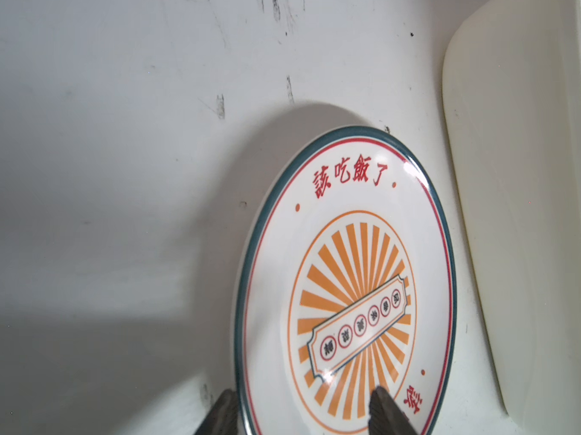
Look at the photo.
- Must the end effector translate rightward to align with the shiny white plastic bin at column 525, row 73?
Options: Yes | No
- Yes
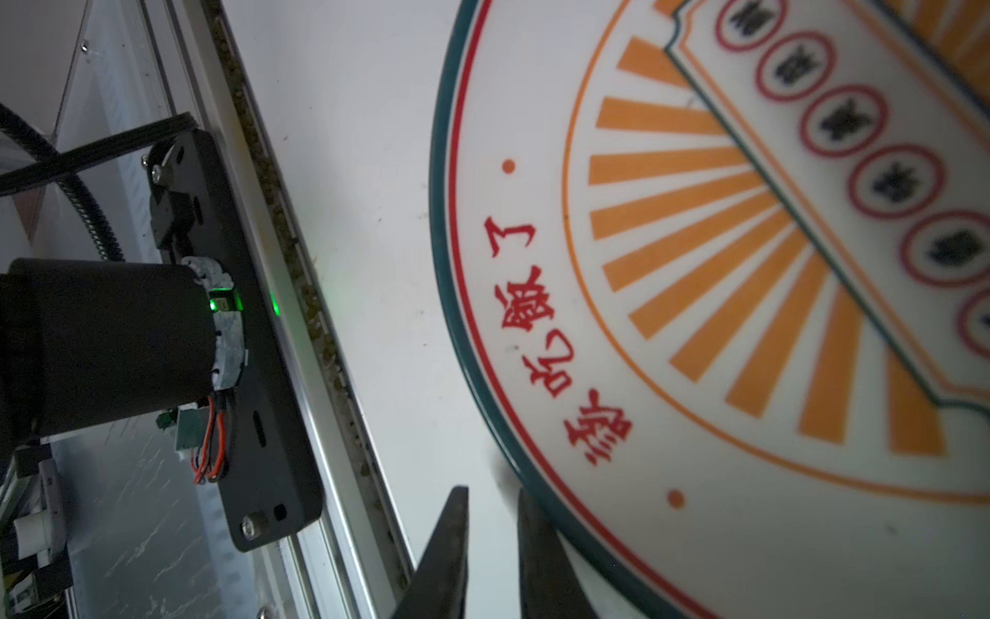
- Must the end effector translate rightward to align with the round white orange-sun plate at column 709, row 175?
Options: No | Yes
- Yes
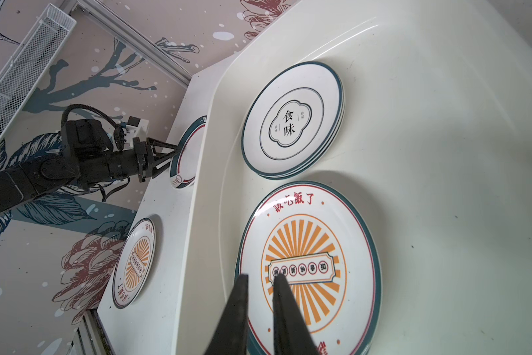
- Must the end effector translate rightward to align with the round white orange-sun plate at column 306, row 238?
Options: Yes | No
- Yes
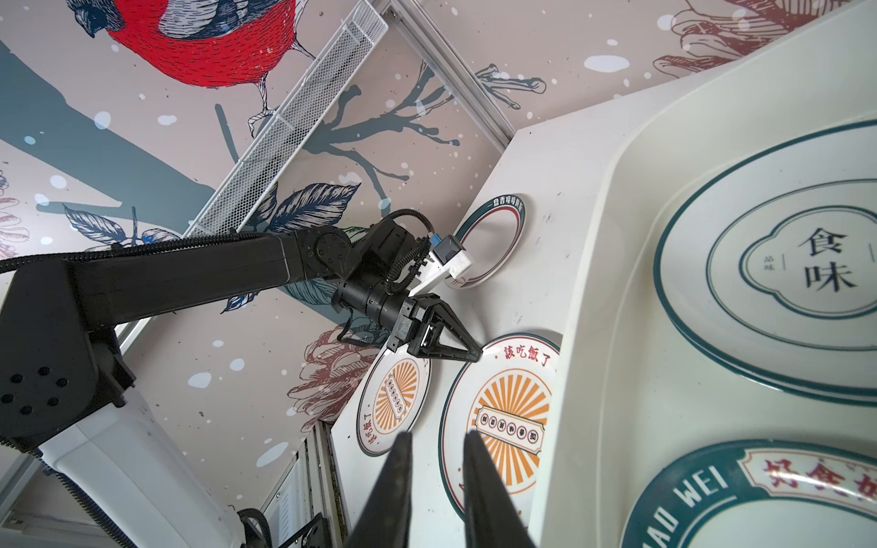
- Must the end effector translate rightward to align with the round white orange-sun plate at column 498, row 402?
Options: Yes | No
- Yes
